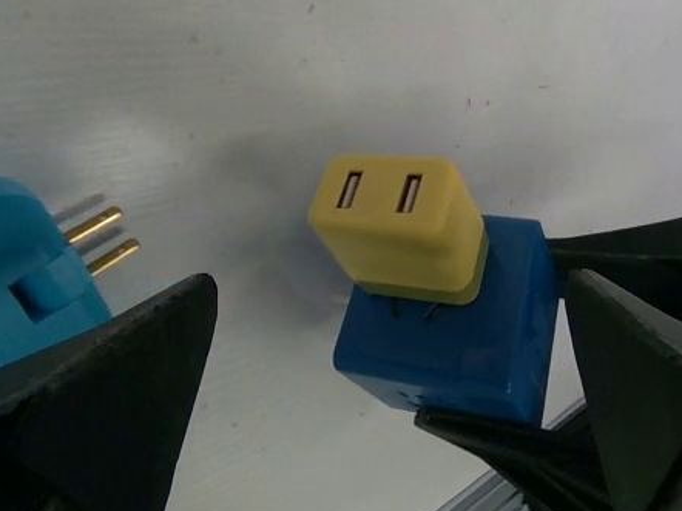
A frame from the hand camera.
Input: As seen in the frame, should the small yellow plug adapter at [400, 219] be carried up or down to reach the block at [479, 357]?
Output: Down
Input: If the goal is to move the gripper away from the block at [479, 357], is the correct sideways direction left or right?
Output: Left
